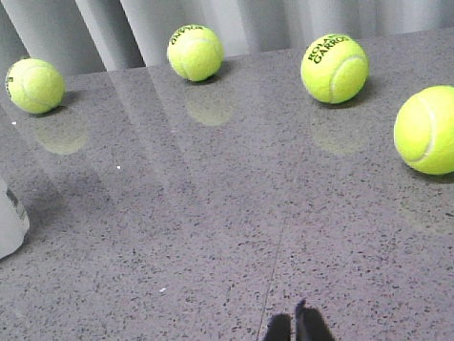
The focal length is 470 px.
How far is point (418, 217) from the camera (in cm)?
34.1
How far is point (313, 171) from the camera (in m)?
0.409
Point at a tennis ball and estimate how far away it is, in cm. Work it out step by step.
Position in the image: (440, 123)
Edges: (440, 86), (440, 174)
Apparent size = 174 − 86 = 88 px
Physical size ≈ 6.4 cm
Distance from the camera = focal length × physical size / apparent size = 470 × 6.4 / 88 = 34.2 cm
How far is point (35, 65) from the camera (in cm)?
58.5
